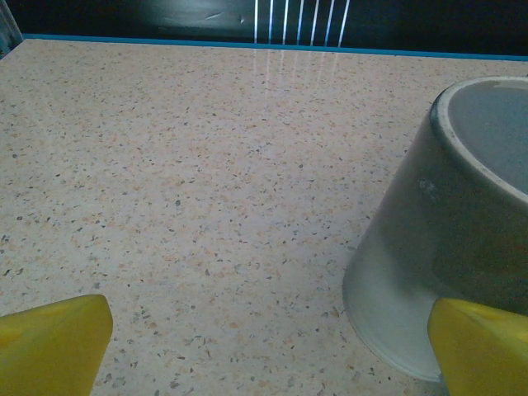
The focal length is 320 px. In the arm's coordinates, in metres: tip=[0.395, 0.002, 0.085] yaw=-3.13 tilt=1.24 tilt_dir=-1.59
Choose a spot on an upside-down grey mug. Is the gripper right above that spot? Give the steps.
Upside-down grey mug: at (445, 247)
Spot straight below the gripper: (258, 383)
Error right in the image ~ 0.053 m
Error up in the image ~ 0.017 m
Image right, in the arm's axes = (cos(yaw), sin(yaw)) = (cos(-3.13), sin(-3.13)) = (-1.000, -0.012)
Image up, in the arm's axes = (-sin(yaw), cos(yaw)) = (0.012, -1.000)
Move = error right * image right + error up * image up = 0.053 * (-1.000, -0.012) + 0.017 * (0.012, -1.000) = (-0.053, -0.018) m
New position = tip + move = (0.395, 0.002) + (-0.053, -0.018) = (0.342, -0.016) m
Length of the move = sqrt((-0.053)**2 + (-0.018)**2) = 0.056 m
Lined up (within 0.02 m)? 0.056 >= 0.02, so no
